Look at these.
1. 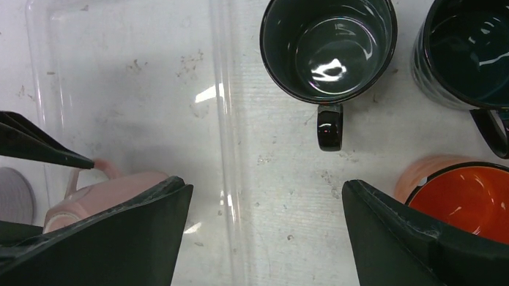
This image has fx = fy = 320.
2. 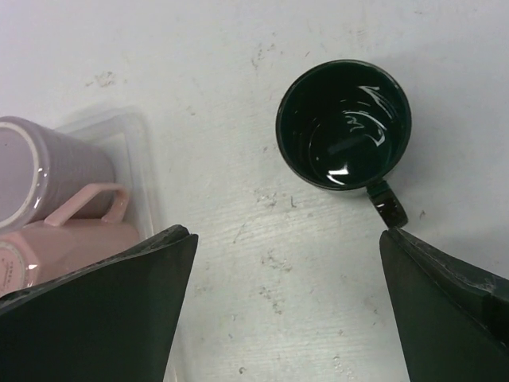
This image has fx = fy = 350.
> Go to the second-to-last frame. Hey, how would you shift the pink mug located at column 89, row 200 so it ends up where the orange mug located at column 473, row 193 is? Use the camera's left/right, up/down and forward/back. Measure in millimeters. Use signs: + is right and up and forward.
[+316, +4, +10]
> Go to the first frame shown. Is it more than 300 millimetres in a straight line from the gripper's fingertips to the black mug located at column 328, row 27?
no
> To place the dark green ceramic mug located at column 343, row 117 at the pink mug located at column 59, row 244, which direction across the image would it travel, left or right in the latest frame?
left
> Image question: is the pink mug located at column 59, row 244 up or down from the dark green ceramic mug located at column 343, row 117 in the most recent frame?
down
